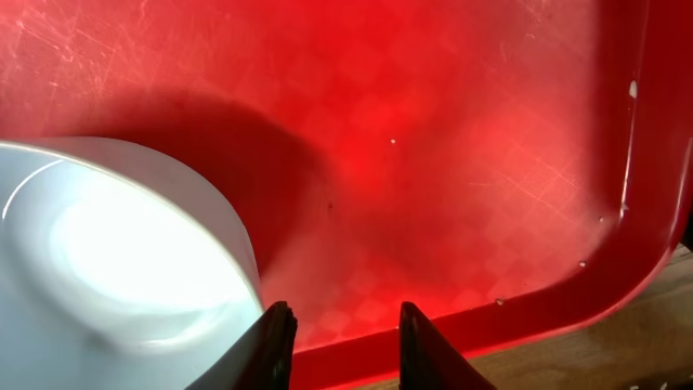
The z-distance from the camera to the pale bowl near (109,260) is 0.135 m.
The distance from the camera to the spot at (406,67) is 0.119 m.
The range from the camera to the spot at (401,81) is 0.121 m.
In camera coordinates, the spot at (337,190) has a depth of 0.135 m.
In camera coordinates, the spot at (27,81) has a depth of 0.109 m.
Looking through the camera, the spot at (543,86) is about 0.126 m away.
